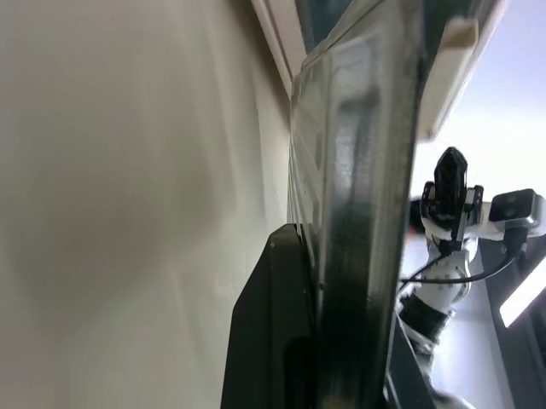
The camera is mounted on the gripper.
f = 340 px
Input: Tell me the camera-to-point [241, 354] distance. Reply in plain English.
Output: Close to 61 mm.
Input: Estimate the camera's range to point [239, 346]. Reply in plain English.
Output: 62 mm.
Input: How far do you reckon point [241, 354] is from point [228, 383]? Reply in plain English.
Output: Estimated: 5 mm.
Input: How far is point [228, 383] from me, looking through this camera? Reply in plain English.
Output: Roughly 59 mm.
